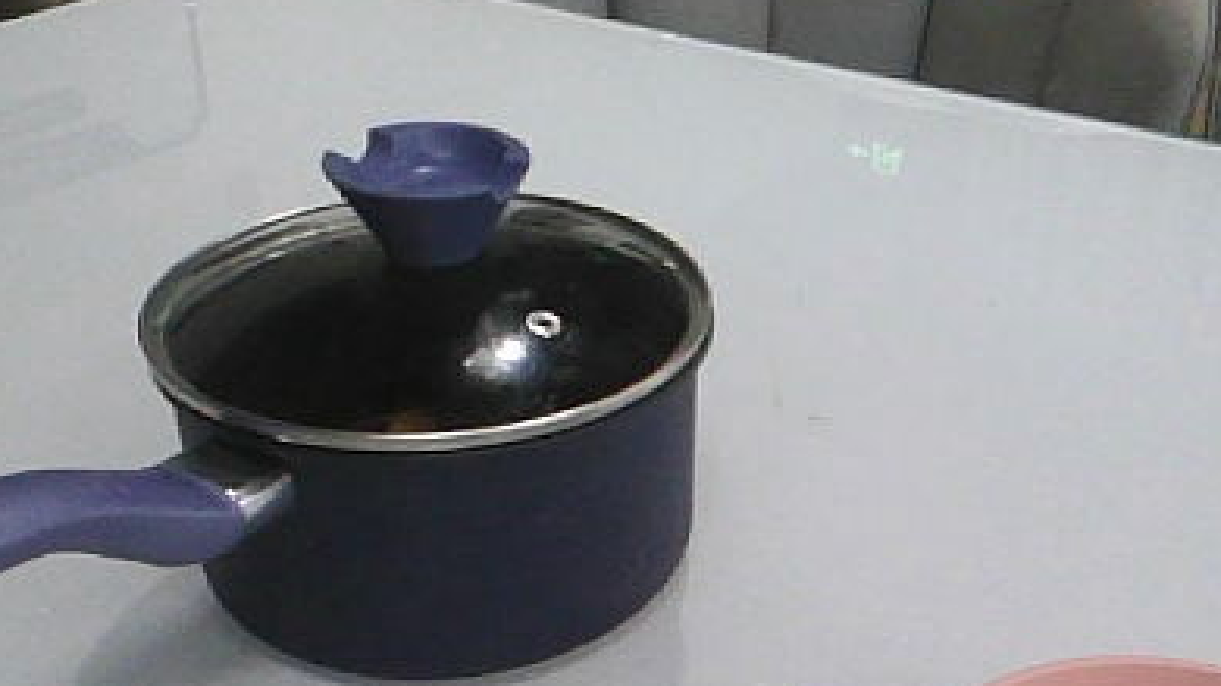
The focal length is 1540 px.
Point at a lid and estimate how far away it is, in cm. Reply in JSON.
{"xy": [577, 274], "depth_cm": 51.2}
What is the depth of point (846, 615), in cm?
49.0
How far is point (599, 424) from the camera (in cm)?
42.3
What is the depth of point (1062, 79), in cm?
115.2
